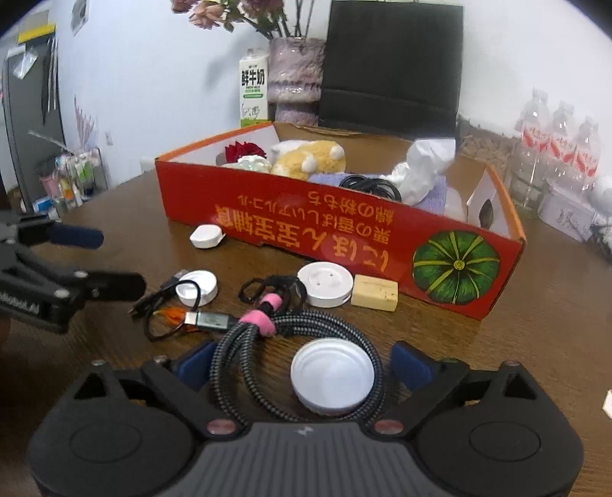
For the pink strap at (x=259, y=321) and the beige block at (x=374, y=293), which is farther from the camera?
The beige block.

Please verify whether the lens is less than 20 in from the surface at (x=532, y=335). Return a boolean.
True

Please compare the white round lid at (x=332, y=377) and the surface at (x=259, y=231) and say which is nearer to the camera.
The white round lid at (x=332, y=377).

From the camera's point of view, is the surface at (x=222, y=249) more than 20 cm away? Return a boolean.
True

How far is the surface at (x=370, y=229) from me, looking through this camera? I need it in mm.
184 mm.

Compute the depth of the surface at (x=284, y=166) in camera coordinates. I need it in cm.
30.1 cm.

